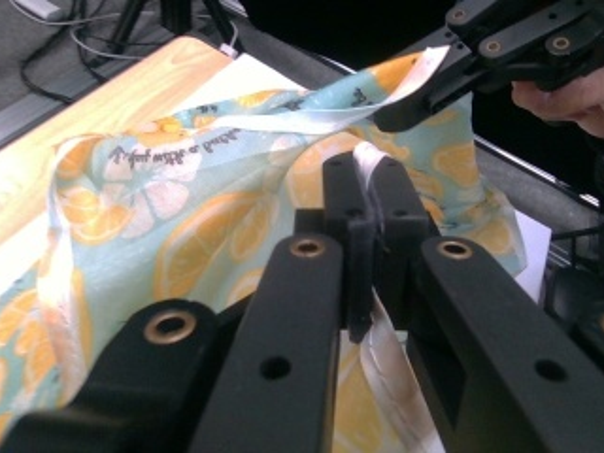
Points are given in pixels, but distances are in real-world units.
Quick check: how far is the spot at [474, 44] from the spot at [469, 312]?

15.3 centimeters

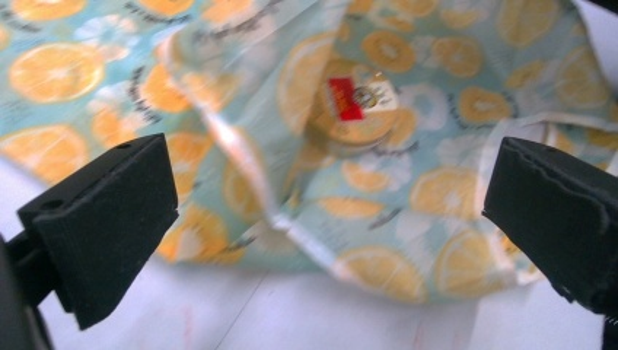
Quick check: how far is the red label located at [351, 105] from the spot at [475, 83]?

13.6 centimeters

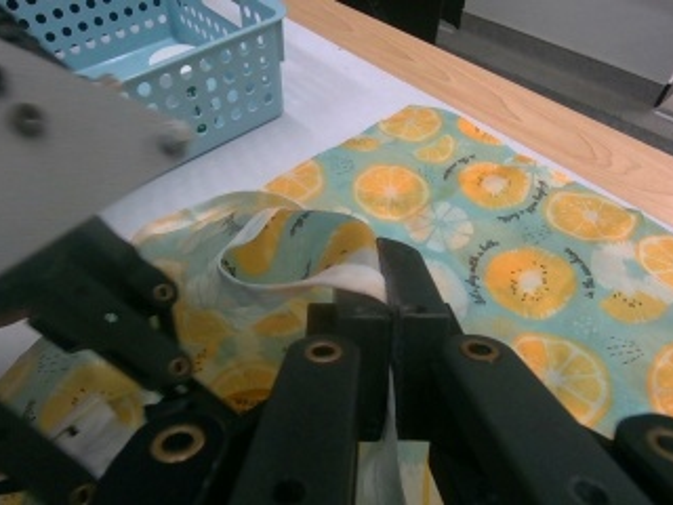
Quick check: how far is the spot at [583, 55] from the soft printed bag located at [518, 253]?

156.3 centimeters

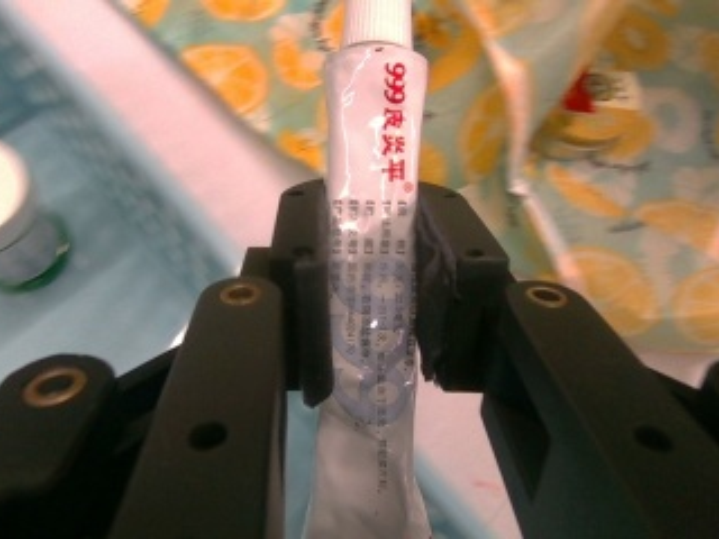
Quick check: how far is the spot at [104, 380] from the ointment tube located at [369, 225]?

4.9 centimeters

